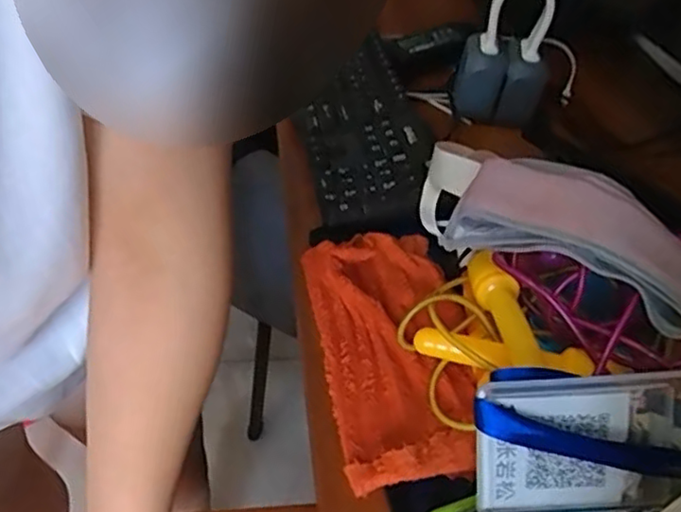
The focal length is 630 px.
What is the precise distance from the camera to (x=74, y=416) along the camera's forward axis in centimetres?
64.6

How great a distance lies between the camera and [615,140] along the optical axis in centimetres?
83.6

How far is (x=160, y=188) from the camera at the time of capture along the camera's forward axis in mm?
291

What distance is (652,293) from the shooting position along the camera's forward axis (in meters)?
0.41

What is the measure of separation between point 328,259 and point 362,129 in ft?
0.69

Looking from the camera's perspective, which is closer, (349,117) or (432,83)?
(349,117)

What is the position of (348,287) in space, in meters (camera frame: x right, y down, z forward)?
(0.006, 0.027, 0.546)

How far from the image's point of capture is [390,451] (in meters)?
0.42

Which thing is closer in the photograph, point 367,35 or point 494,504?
point 494,504

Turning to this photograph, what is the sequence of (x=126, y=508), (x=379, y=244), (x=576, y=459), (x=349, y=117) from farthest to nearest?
1. (x=349, y=117)
2. (x=379, y=244)
3. (x=576, y=459)
4. (x=126, y=508)

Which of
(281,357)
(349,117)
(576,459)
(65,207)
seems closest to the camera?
(65,207)

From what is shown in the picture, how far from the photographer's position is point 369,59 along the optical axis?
0.84 meters

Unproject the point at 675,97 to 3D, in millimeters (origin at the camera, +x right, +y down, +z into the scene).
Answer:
(500, -234, 993)

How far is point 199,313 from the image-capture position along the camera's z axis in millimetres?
314

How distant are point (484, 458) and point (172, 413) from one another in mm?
192

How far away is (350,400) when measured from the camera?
1.539ft

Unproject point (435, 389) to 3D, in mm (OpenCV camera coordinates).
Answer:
(70, 100, 473)

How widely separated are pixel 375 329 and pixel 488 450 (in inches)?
6.26

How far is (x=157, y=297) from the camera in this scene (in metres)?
0.31

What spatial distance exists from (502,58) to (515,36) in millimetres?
31

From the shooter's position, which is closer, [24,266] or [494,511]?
[24,266]

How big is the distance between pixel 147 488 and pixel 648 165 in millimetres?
704
